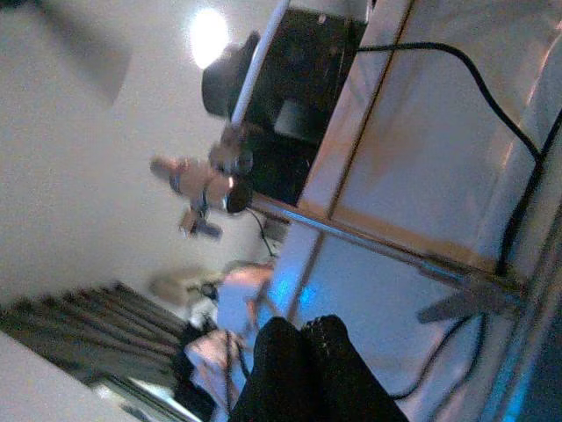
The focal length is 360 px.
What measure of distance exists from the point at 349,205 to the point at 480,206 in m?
0.131

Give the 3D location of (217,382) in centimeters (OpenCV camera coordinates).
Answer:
(-9.0, 24.8, 49.1)

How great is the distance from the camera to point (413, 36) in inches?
14.75

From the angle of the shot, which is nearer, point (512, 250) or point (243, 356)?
point (512, 250)

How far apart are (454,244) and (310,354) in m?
0.319

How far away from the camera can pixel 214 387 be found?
496 mm

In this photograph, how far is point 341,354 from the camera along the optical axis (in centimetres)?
7.6

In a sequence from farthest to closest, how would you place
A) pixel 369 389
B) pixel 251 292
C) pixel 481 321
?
pixel 251 292, pixel 481 321, pixel 369 389

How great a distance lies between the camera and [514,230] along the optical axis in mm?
334

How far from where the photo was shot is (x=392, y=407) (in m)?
0.062

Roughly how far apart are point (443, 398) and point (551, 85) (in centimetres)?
32.2

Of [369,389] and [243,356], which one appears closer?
[369,389]

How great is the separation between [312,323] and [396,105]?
33.8 cm

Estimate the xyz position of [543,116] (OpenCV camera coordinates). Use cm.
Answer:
(25.8, -8.9, 34.0)

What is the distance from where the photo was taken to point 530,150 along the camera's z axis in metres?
0.333

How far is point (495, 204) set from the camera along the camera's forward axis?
347 millimetres

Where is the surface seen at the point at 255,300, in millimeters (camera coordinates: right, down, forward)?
(-30, 112, 421)

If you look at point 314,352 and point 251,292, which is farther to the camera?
point 251,292

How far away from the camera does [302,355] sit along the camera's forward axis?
0.079 m

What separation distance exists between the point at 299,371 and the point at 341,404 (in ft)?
0.041

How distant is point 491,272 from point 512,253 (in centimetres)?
2.8

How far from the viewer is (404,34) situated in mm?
384

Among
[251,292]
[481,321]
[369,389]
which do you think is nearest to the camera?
[369,389]
